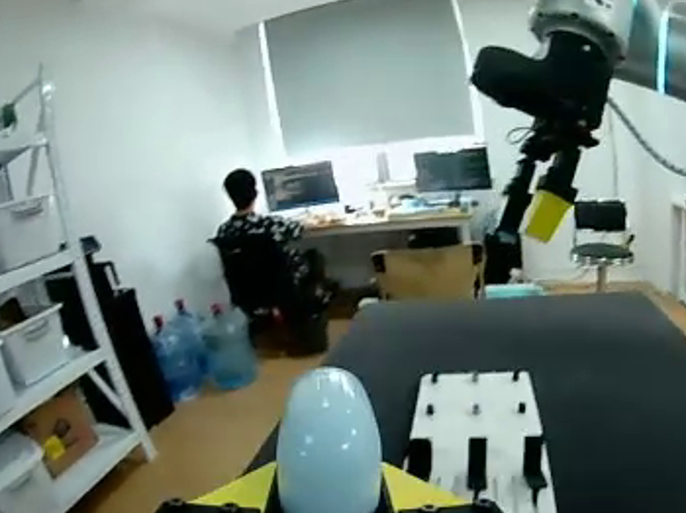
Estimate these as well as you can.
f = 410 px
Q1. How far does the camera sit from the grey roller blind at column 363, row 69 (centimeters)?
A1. 295.7 centimeters

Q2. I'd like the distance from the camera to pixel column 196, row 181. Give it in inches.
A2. 108.4 inches

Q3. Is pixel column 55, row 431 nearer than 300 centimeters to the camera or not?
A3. Yep

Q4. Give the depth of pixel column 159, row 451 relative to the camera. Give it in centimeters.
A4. 161.4 centimeters

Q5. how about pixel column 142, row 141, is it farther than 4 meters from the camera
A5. Nope

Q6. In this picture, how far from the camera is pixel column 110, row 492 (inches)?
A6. 52.1 inches

